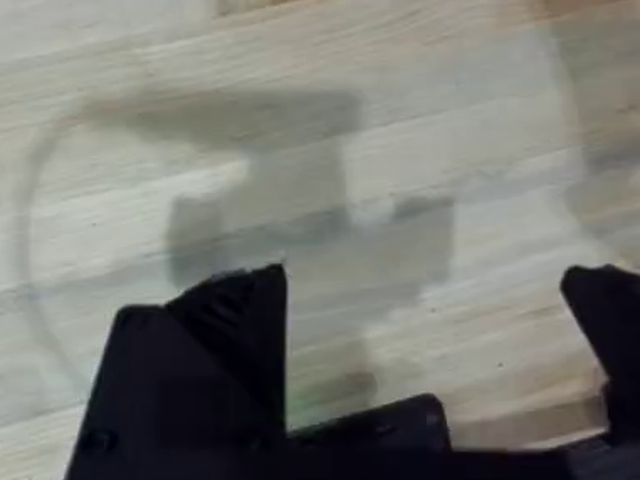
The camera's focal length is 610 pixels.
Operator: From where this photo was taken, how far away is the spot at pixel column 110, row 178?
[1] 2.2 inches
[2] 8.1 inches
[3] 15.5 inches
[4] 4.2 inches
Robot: 3
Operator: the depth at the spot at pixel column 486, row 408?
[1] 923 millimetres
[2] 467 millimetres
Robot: 2
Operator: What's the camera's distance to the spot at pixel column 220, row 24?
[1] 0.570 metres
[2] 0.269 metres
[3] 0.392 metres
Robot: 3
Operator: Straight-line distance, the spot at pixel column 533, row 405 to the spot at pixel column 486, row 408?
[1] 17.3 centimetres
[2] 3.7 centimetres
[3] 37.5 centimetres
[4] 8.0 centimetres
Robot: 2
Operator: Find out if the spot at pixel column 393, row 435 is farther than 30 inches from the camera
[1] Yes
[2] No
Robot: 2
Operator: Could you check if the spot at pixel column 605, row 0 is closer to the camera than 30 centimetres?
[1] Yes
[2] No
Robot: 2
